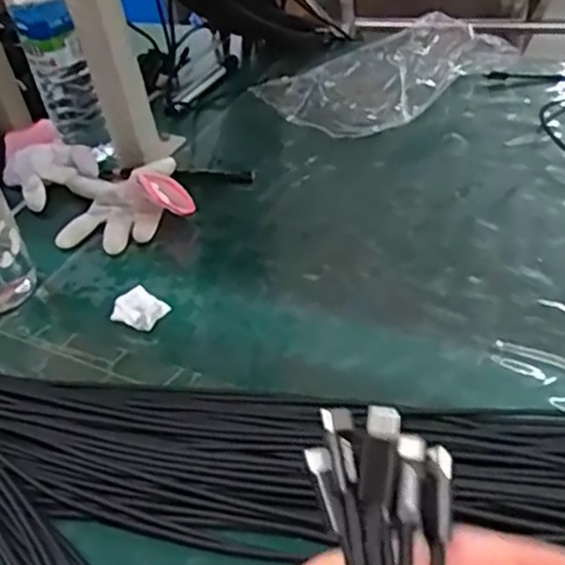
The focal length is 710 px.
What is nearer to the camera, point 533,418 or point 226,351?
point 533,418

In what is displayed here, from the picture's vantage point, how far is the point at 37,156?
755 mm

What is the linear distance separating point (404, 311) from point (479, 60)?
412 mm

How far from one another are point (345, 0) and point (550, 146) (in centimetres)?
191.1

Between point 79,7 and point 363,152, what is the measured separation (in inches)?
11.80

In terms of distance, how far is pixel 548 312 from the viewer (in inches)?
21.11

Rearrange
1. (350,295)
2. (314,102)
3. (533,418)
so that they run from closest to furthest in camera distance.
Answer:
(533,418)
(350,295)
(314,102)

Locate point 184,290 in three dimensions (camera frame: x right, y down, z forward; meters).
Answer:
(-0.084, 0.007, 0.614)

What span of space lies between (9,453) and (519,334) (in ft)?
1.202

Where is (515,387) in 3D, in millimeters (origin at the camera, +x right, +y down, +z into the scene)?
(159, 72, 483)

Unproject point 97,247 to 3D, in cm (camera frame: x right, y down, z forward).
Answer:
(-17.2, -3.2, 67.0)

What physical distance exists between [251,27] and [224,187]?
385mm

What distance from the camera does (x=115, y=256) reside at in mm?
661

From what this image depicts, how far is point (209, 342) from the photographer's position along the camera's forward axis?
55.7 centimetres

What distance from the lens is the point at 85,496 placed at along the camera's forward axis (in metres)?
0.441

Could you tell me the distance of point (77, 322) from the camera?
1.946ft

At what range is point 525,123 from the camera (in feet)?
2.475

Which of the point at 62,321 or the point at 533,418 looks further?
the point at 62,321

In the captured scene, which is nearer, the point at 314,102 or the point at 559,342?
the point at 559,342

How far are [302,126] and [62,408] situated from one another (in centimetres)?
42.6

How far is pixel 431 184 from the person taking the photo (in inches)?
27.31

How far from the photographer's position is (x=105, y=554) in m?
0.410

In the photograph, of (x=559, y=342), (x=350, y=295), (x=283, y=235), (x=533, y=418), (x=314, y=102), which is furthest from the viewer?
(x=314, y=102)
